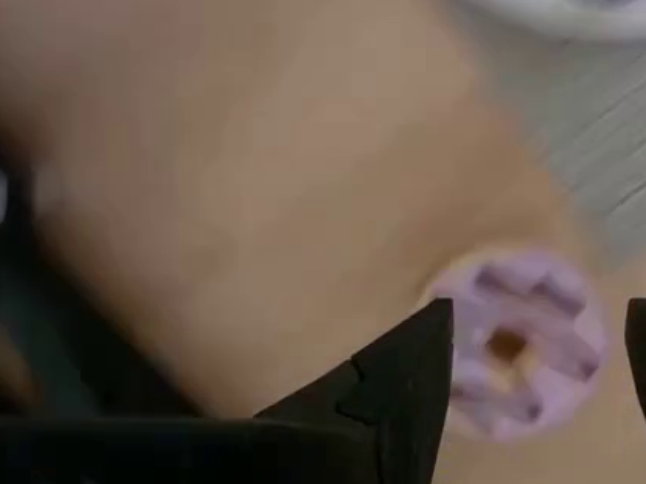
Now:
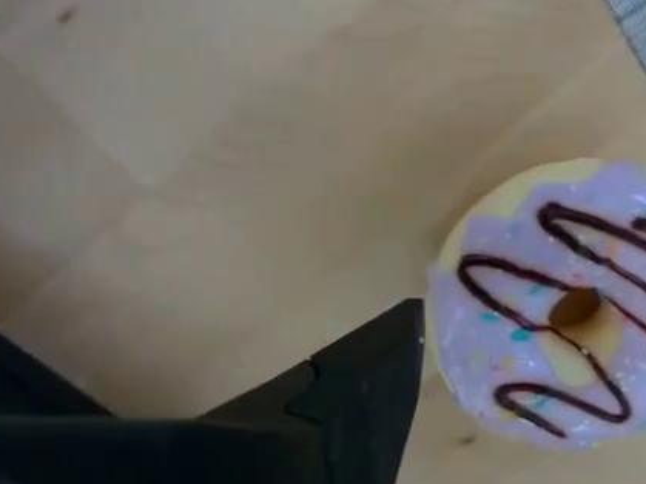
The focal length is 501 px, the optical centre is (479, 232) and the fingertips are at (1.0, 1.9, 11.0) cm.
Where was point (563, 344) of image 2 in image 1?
[496, 365]
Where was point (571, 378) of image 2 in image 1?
[499, 389]
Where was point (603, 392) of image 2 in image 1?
[524, 399]
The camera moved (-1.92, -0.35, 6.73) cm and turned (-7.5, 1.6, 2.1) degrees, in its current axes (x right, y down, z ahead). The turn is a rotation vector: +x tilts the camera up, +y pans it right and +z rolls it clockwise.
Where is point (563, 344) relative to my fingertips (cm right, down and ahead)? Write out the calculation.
In image 1: (496, 365)
Lens distortion: small
Without the rotation = (496, 365) rotated by (7.5, -1.6, -2.1) degrees = (485, 296)
Shift in x = 485 − 563 = -78 px
Pixels from centre = 485 − 479 = 6 px
Depth = (focal length × move right − pixels from centre × move ahead) / shift = (501 × (-1.92) − 6 × 6.73) / (-78) = (-961.92 − 40.38) / (-78) = -1002.3 / (-78) = 12.8 cm
Right of the camera = (x − centre x) × depth / focal length = (563 − 479) × 12.8 / 501 = 2.1 cm
Down from the camera = (y − centre y) × depth / focal length = (344 − 232) × 12.8 / 501 = 2.9 cm
From the fingertips = (right, down, depth) − fingertips = (2.1, 2.9, 12.8) − (1.0, 1.9, 11.0) = (1.1, 1.0, 1.8) cm
If I closed now, would that point be between the fingertips? maybe
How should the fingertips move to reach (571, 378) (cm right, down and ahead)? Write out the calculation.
In image 1: (499, 389)
Lens distortion: small
Without the rotation = (499, 389) rotated by (7.5, -1.6, -2.1) degrees = (489, 319)
Shift in x = 489 − 571 = -82 px
Pixels from centre = 489 − 479 = 10 px
Depth = (focal length × move right − pixels from centre × move ahead) / shift = (501 × (-1.92) − 10 × 6.73) / (-82) = (-961.92 − 67.3) / (-82) = -1029.22 / (-82) = 12.6 cm
Right of the camera = (x − centre x) × depth / focal length = (571 − 479) × 12.6 / 501 = 2.3 cm
Down from the camera = (y − centre y) × depth / focal length = (378 − 232) × 12.6 / 501 = 3.7 cm
From the fingertips = (right, down, depth) − fingertips = (2.3, 3.7, 12.6) − (1.0, 1.9, 11.0) = (1.3, 1.8, 1.6) cm
If I closed now, would that point be between the fingertips? no
